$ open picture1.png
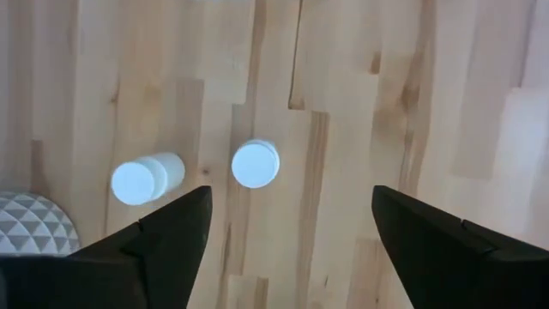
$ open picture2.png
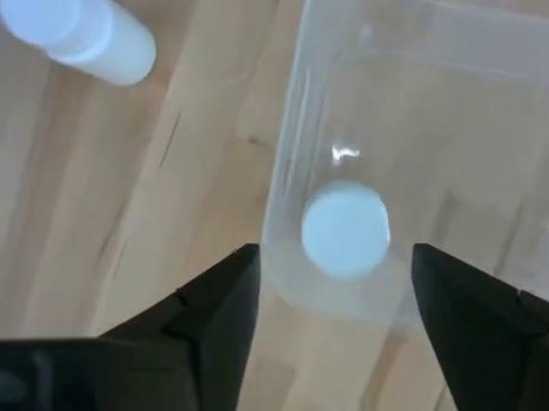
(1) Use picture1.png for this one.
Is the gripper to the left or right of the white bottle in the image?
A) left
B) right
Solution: B) right
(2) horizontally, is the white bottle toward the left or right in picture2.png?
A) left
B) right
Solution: A) left
